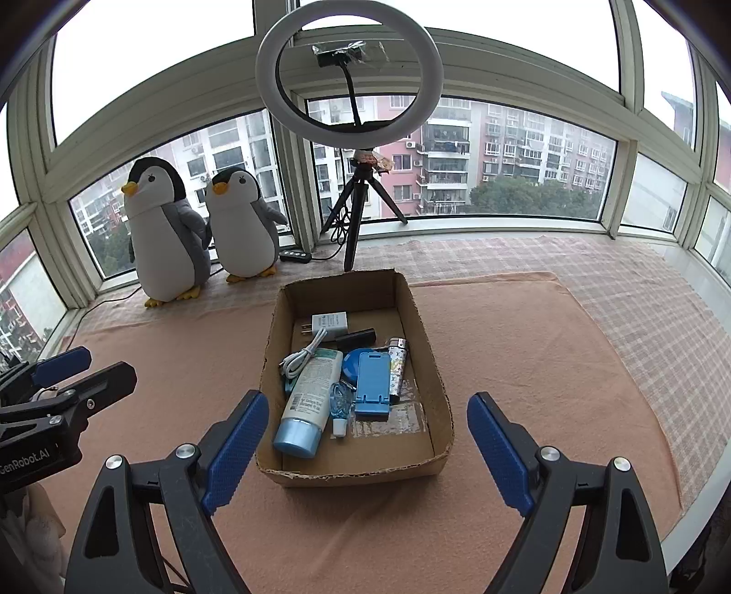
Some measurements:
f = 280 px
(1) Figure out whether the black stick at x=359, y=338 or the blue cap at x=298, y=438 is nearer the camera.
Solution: blue cap
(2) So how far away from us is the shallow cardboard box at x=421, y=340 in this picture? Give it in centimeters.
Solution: 32.5
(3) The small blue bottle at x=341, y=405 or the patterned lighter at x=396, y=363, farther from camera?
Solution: patterned lighter
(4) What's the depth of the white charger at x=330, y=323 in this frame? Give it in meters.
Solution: 0.395
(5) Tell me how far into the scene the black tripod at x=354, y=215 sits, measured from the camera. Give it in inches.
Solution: 18.5
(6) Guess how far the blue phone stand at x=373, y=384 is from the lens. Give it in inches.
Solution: 13.0
